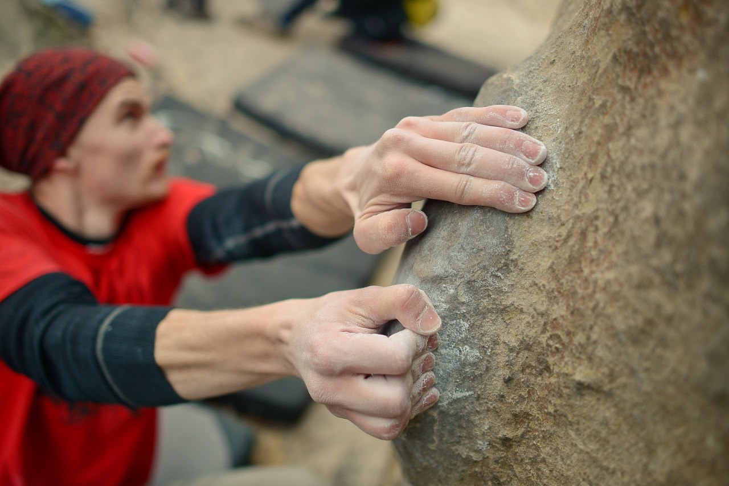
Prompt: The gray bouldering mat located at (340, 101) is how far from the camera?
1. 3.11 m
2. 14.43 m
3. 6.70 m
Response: 1

